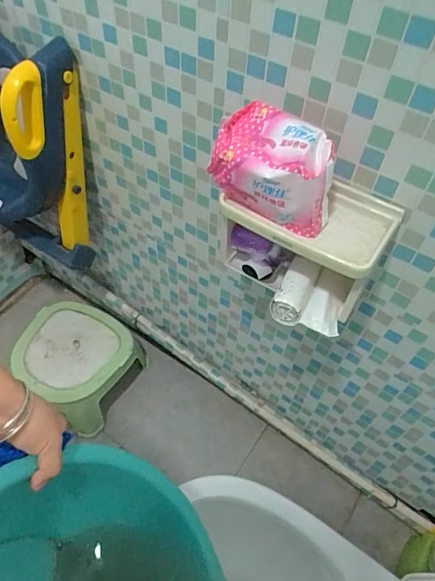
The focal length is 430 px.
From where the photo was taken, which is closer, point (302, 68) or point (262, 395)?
point (302, 68)

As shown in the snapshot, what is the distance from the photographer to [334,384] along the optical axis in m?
0.957

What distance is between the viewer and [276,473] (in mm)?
1194

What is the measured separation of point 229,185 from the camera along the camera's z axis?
0.556m

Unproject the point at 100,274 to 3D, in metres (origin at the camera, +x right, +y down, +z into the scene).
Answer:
(-0.346, -0.047, 1.282)

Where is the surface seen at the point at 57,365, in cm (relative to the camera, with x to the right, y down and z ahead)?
(-42.7, 20.0, 116.2)

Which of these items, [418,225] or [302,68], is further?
[418,225]

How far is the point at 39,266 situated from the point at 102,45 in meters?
0.920

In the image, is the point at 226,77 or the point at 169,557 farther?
the point at 226,77

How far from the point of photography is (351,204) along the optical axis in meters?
0.589

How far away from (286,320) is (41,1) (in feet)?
2.184

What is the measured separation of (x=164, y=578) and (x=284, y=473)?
0.729m

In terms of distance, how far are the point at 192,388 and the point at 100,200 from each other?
62.2 centimetres

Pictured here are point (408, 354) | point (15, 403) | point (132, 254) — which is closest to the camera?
point (15, 403)

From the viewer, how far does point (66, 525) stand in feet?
1.680

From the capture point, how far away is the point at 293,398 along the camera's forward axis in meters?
1.105

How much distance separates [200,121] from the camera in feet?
2.210

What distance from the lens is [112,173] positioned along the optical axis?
91.5cm

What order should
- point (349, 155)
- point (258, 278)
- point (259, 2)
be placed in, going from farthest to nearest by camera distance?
1. point (258, 278)
2. point (349, 155)
3. point (259, 2)

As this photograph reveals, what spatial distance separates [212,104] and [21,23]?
1.427 feet

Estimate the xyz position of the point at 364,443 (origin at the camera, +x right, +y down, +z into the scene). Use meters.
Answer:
(0.355, 0.370, 1.050)

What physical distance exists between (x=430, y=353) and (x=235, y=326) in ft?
1.483

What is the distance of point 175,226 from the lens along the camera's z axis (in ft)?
2.972
